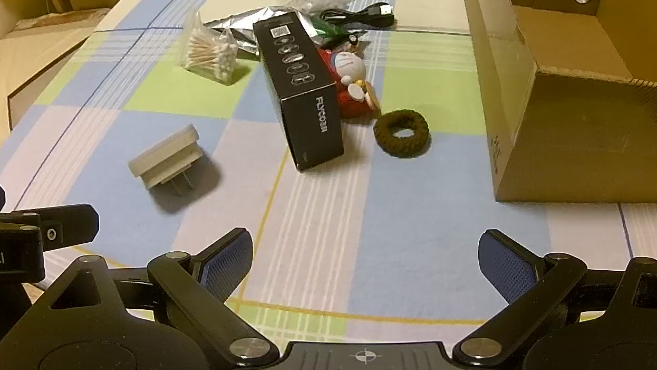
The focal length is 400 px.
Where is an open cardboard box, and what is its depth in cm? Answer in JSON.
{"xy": [592, 92], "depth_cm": 20.9}
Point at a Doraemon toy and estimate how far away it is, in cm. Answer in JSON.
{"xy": [353, 76], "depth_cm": 35.7}
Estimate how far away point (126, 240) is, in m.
0.279
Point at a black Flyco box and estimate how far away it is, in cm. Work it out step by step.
Position in the image: (299, 86)
Edge pixels: (276, 97), (334, 79)
Size in the image = √((334 - 276)² + (97 - 79)²) = 61 px
True size ≈ 4.3 cm
Distance from the camera = focal length · true size / size in the image = 400 · 4.3 / 61 = 28.2 cm
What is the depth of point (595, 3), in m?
0.480
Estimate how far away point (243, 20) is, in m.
0.431
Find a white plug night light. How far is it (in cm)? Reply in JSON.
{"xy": [165, 159], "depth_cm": 27.5}
